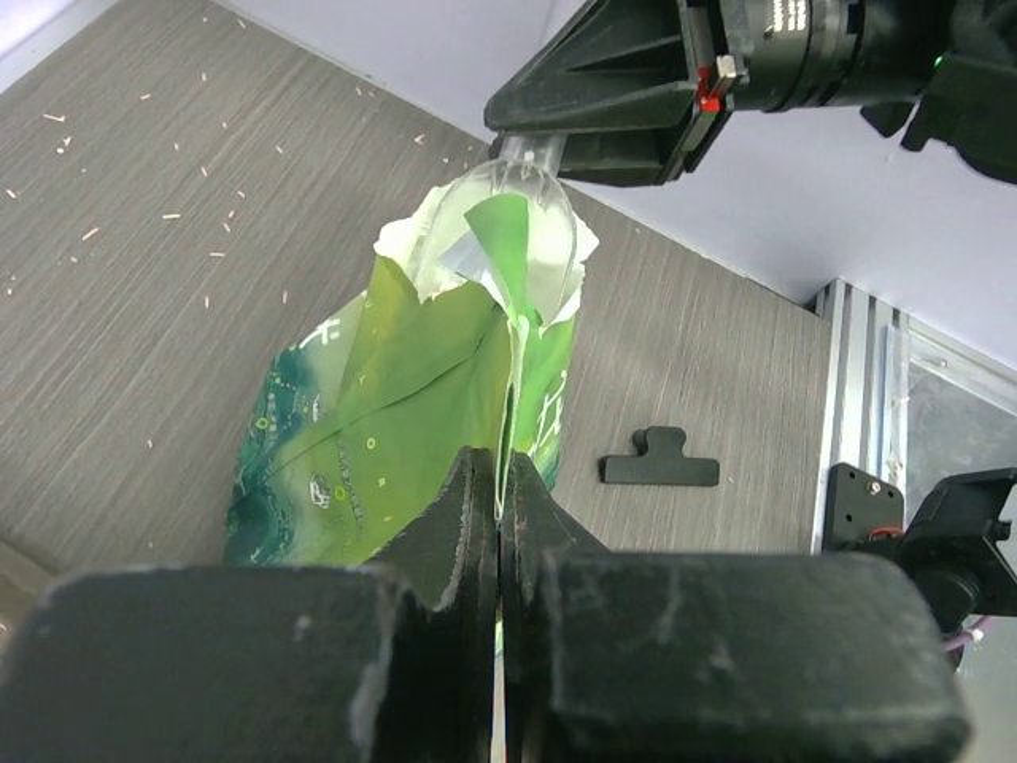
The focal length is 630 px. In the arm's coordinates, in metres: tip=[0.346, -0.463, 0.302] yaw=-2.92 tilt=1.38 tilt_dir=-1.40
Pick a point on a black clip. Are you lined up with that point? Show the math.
Black clip: at (661, 464)
Spot straight below the gripper: (381, 619)
Gap right in the image ≈ 0.201 m
Gap up in the image ≈ 0.118 m
Image right, in the arm's axes = (cos(yaw), sin(yaw)) = (cos(-2.92), sin(-2.92)) = (-0.976, -0.220)
Image up, in the arm's axes = (-sin(yaw), cos(yaw)) = (0.220, -0.976)
Move = gap right × image right + gap up × image up = 0.201 × (-0.976, -0.220) + 0.118 × (0.220, -0.976) = (-0.170, -0.159) m
New position = tip + move = (0.346, -0.463) + (-0.170, -0.159) = (0.176, -0.622) m
Length of the move = √((-0.170)² + (-0.159)²) = 0.233 m
Lined up (within 0.02 m)? 0.233 ≥ 0.02, so no
